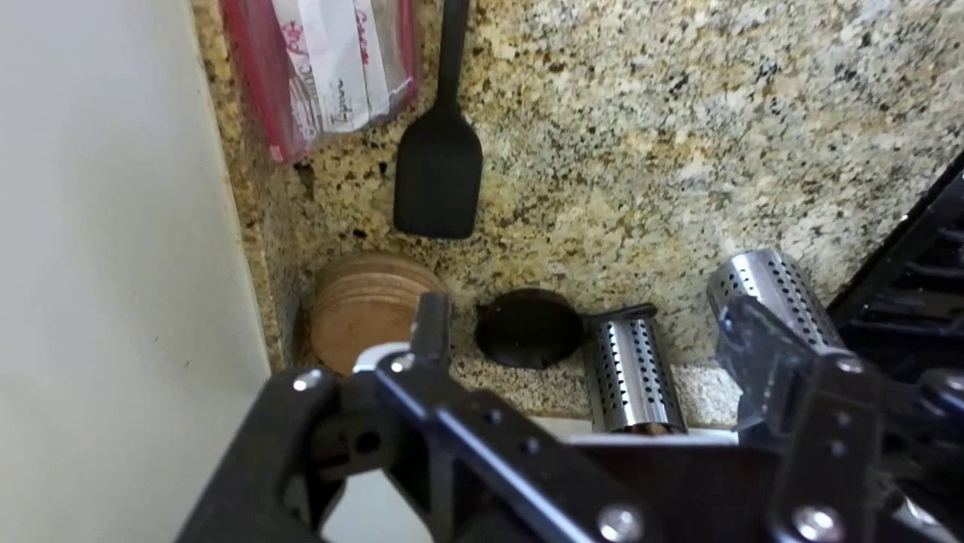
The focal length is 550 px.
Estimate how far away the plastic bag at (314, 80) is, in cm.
48.9
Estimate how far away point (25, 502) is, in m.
0.290
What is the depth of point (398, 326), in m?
0.716
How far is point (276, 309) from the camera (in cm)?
65.6
